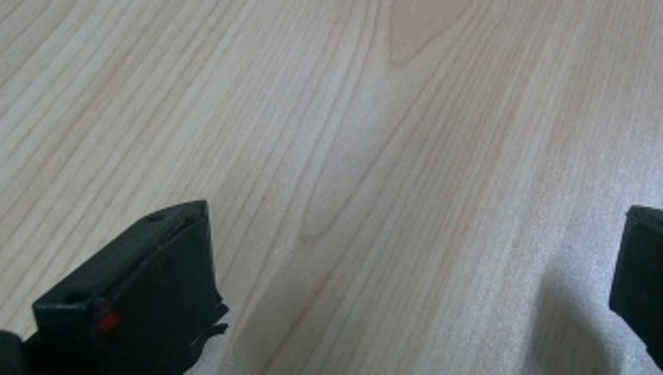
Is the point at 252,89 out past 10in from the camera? no
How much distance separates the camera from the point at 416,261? 110mm
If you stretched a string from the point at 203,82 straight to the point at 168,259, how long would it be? 77mm
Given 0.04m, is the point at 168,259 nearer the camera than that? no
